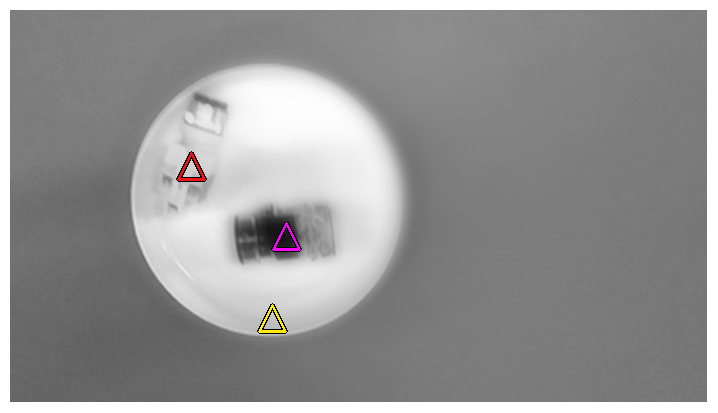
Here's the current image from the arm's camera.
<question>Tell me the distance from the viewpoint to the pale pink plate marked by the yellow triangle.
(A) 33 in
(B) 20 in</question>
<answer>B</answer>
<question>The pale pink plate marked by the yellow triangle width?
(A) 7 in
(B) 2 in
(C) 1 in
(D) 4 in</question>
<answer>A</answer>
